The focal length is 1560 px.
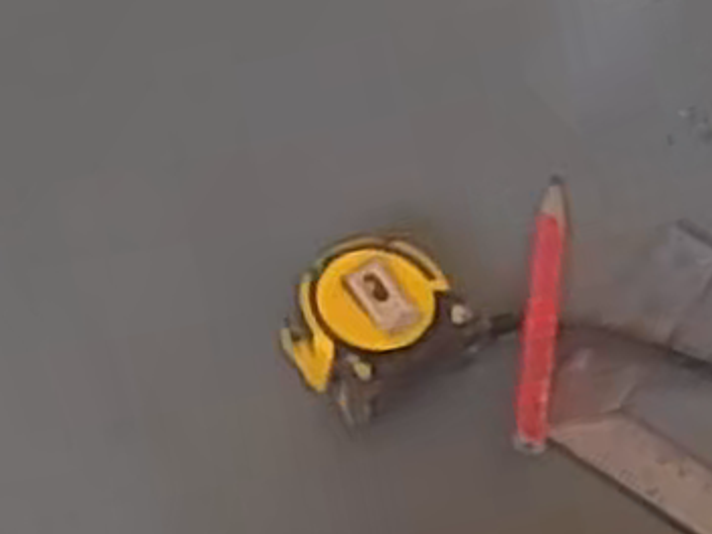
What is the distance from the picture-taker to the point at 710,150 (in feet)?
2.385

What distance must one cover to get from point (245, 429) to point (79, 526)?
0.075 metres

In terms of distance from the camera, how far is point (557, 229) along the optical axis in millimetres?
681

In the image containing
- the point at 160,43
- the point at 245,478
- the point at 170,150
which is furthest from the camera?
the point at 160,43

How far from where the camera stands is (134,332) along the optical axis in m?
0.629

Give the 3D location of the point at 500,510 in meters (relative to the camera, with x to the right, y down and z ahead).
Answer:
(0.054, 0.093, 0.596)

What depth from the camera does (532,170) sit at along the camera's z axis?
2.302 feet

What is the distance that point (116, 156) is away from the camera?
682 mm

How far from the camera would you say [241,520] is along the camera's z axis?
0.583 meters

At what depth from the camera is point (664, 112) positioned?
0.735 m

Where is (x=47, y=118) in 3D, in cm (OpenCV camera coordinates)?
(-14.4, -6.9, 72.2)

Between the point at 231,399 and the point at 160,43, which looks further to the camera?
the point at 160,43

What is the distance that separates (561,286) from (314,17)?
0.699 feet

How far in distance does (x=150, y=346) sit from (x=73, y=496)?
7.2cm

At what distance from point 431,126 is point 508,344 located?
12.1cm

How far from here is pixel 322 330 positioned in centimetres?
60.6

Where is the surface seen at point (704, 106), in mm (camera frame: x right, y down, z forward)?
(162, -75, 741)

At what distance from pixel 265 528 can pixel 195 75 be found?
0.832 feet

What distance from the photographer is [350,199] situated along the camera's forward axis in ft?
2.214

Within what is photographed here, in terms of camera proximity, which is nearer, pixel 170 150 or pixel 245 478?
pixel 245 478

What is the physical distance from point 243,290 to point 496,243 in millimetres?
112

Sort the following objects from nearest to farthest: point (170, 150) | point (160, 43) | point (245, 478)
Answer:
1. point (245, 478)
2. point (170, 150)
3. point (160, 43)
